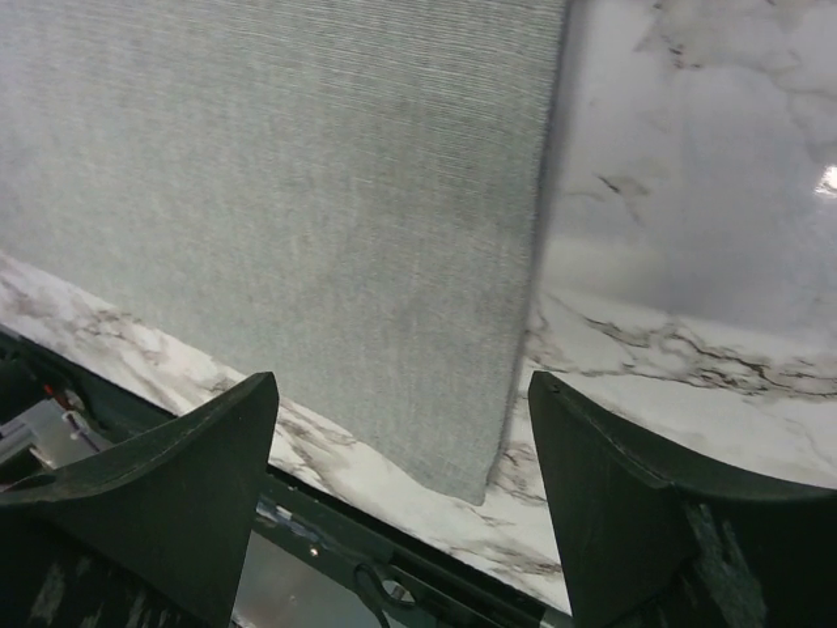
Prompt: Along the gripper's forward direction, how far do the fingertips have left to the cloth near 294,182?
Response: around 9.8 cm

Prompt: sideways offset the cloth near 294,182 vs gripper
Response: left 4.6 cm

